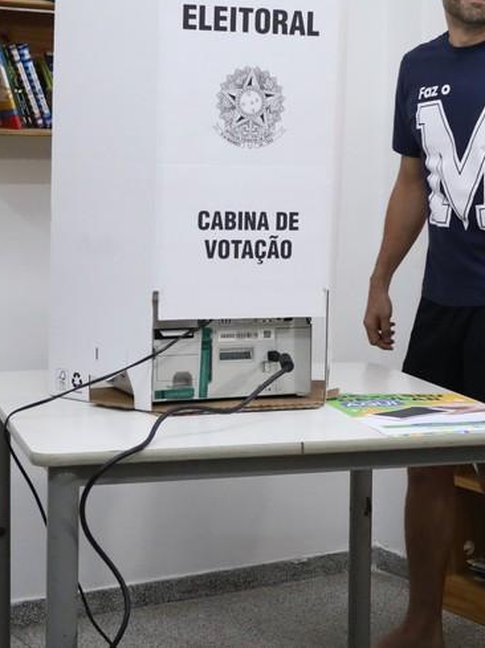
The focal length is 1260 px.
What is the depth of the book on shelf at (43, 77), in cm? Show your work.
Endpoints: (42, 52), (48, 104)
Actual size ≈ 12.8 cm
Size in the image = √((48 − 42)² + (104 − 52)²) = 52 px
Depth = focal length × actual size / size in the image = 1260 × 12.8 / 52 = 310.2 cm
